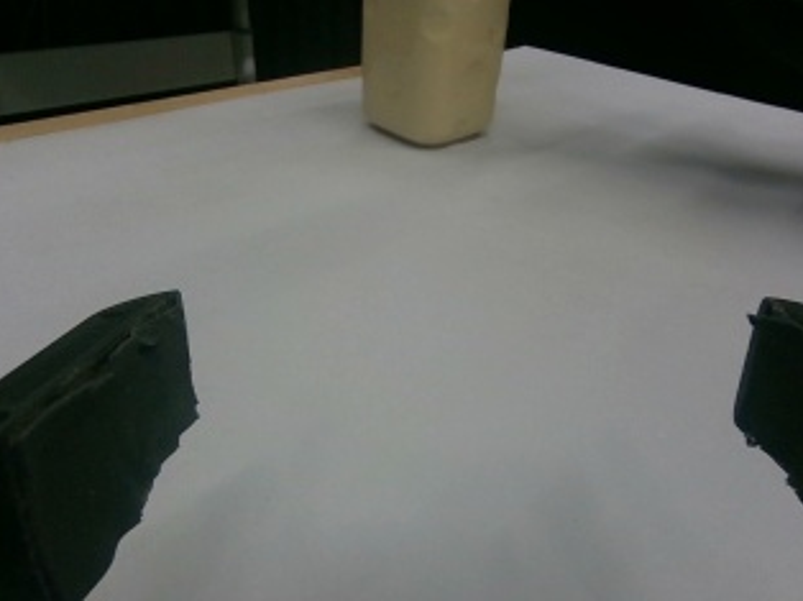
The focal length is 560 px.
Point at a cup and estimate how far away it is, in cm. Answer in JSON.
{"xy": [438, 62], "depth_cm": 36.8}
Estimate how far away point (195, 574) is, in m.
0.146
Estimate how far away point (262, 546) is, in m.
0.154
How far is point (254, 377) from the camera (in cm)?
20.7
